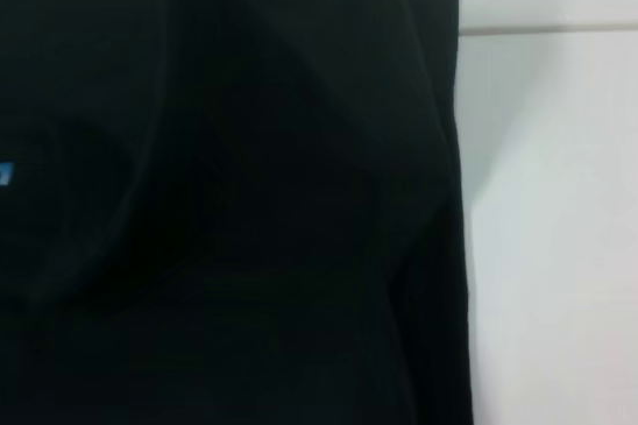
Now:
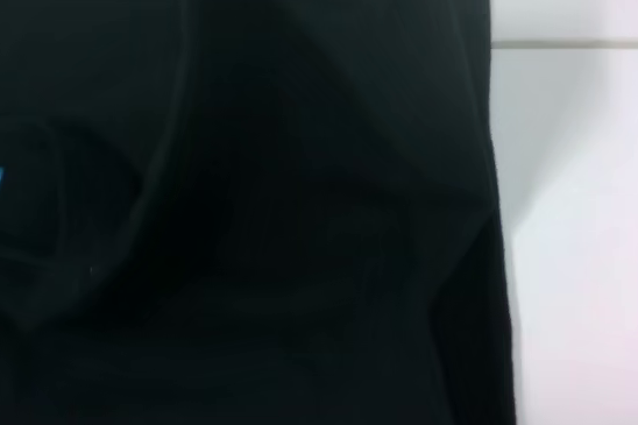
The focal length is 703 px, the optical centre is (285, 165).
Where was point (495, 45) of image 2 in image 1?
[462, 33]
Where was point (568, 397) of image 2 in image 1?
[518, 351]
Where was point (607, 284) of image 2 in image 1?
[555, 249]
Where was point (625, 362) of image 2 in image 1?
[570, 318]
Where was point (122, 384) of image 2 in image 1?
[125, 353]
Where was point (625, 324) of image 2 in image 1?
[571, 284]
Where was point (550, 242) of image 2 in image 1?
[505, 213]
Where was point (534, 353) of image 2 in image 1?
[489, 313]
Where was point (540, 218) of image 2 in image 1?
[497, 191]
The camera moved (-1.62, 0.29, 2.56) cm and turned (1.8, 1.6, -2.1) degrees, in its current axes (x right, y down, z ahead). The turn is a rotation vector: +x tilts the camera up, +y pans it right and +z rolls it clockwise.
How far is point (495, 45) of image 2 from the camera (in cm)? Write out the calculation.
In image 1: (462, 33)
Lens distortion: small
Corrected for the turn = (462, 33) rotated by (-1.8, -1.6, 2.1) degrees = (445, 63)
Parallax in x = 445 - 495 = -50 px
Pixels from centre = 445 - 285 = 160 px
Depth = (focal length × move right - pixels from centre × move ahead) / parallax = (703 × (-1.62) - 160 × 2.56) / (-50) = (-1138.86 - 409.6) / (-50) = -1548.46 / (-50) = 31.0 cm
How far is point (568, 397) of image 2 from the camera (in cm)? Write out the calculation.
In image 1: (518, 351)
Lens distortion: small
Corrected for the turn = (518, 351) rotated by (-1.8, -1.6, 2.1) degrees = (491, 381)
Parallax in x = 491 - 568 = -77 px
Pixels from centre = 491 - 285 = 206 px
Depth = (focal length × move right - pixels from centre × move ahead) / parallax = (703 × (-1.62) - 206 × 2.56) / (-77) = (-1138.86 - 527.36) / (-77) = -1666.22 / (-77) = 21.6 cm
